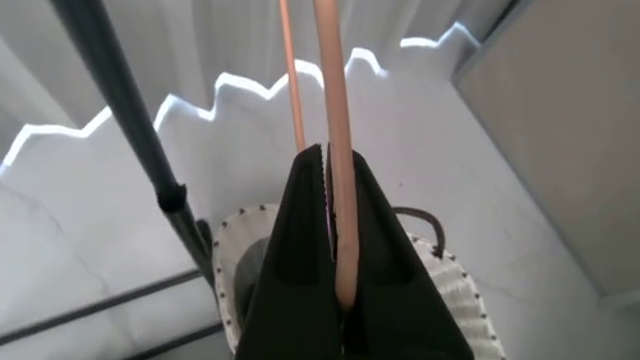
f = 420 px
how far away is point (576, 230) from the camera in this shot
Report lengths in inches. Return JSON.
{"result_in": 48.8}
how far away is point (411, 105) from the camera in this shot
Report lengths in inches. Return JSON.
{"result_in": 53.4}
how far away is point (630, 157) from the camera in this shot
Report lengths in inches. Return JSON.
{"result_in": 41.4}
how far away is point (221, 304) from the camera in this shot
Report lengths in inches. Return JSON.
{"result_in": 24.4}
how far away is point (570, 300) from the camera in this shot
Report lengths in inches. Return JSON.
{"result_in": 48.4}
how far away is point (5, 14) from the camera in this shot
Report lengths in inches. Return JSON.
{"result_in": 29.1}
